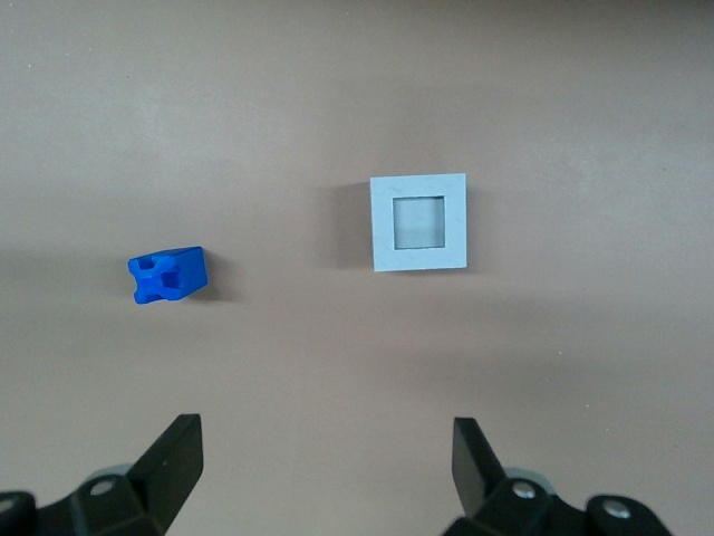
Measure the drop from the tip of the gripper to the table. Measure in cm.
~34 cm
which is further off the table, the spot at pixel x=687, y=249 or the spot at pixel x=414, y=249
the spot at pixel x=414, y=249
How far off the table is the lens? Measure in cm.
~49 cm
